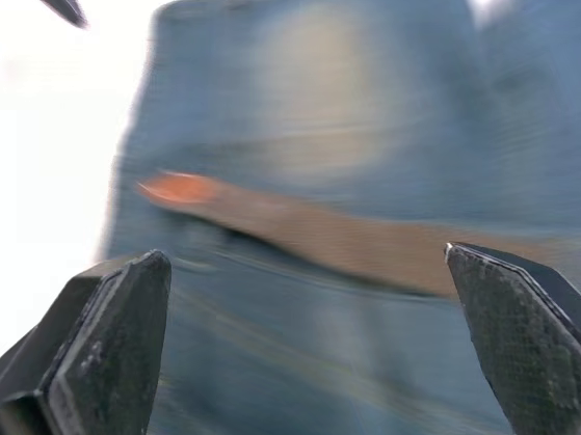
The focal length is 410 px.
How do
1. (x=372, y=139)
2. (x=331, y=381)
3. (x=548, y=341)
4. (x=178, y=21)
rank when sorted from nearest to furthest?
1. (x=548, y=341)
2. (x=331, y=381)
3. (x=372, y=139)
4. (x=178, y=21)

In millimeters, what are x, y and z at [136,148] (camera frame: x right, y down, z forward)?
(-106, -47, 278)

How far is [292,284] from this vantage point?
200mm

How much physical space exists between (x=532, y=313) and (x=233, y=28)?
0.994ft

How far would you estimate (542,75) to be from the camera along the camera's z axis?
0.240 metres

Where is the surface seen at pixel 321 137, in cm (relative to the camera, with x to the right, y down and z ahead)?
(1.8, -4.8, 24.6)

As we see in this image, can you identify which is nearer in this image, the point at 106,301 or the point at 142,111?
the point at 106,301

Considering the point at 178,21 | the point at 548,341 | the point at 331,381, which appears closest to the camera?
the point at 548,341

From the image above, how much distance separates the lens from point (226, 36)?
0.309m

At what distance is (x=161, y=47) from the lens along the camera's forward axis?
1.052ft

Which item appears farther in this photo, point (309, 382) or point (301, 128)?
point (301, 128)

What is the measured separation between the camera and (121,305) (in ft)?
0.226

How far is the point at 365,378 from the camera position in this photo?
17.4 centimetres

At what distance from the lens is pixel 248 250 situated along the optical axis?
0.707 feet

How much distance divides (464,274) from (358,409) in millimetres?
100

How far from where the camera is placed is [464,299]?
0.096 meters

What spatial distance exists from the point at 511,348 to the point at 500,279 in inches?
0.50

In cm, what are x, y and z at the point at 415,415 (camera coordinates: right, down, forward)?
(5.0, 7.9, 16.1)

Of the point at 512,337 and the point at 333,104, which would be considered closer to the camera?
the point at 512,337

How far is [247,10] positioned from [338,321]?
0.252m

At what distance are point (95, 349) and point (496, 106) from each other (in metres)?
0.243

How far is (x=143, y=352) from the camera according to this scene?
0.078 metres

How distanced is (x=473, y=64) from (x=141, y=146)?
0.220m
